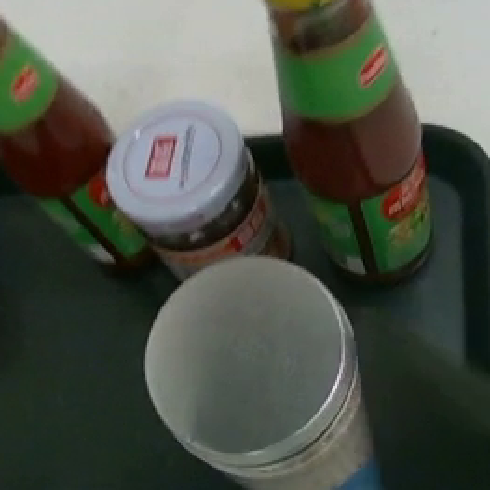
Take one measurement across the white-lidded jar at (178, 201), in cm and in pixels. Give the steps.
True size ~ 5.6 cm
Edge pixels: (135, 223), (254, 166)
Size in pixels = sqrt((254 - 135)**2 + (223 - 166)**2) = 132 px
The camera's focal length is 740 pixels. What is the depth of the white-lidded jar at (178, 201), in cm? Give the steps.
Distance = focal length * true size / size in pixels = 740 * 5.6 / 132 = 31.4 cm
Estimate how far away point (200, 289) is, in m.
0.212
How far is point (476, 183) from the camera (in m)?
0.342
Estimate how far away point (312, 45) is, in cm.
22.8
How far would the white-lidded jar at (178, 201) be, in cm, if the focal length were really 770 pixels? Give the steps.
Distance = focal length * true size / size in pixels = 770 * 5.6 / 132 = 32.7 cm
